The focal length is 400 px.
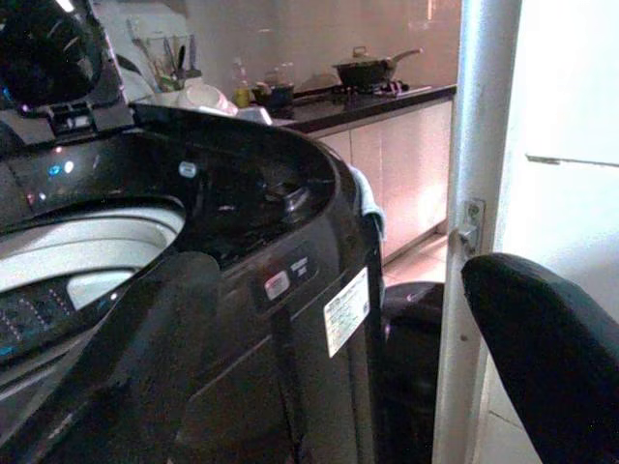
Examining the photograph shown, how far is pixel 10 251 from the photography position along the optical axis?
0.534 meters

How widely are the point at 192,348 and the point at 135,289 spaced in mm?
17

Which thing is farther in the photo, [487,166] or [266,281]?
[487,166]

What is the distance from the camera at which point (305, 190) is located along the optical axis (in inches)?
12.43

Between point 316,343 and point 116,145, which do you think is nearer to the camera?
point 316,343

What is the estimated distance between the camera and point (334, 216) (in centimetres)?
28.0

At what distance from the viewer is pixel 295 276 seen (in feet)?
0.838

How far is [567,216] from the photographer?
0.278 metres

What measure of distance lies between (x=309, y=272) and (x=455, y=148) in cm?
15.8

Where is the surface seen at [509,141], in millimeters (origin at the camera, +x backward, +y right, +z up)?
(-281, 145, 68)

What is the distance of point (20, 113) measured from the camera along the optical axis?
464 mm

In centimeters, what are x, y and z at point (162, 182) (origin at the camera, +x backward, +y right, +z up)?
(-51.1, -19.4, 6.9)

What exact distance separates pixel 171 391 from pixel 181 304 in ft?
0.053

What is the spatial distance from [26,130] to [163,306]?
533 millimetres

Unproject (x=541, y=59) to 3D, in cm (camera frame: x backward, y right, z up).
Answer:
(-25.0, 15.0, 11.4)

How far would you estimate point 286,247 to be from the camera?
0.814 feet

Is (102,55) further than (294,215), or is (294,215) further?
(102,55)

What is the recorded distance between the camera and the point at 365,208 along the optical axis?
315mm

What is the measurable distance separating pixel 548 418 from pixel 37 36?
580 mm

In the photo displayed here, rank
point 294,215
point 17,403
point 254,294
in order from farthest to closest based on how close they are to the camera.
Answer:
point 294,215 > point 254,294 > point 17,403

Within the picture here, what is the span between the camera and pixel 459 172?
314 mm

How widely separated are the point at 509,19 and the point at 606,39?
0.185 ft

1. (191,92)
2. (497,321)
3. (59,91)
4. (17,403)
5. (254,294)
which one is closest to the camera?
(497,321)
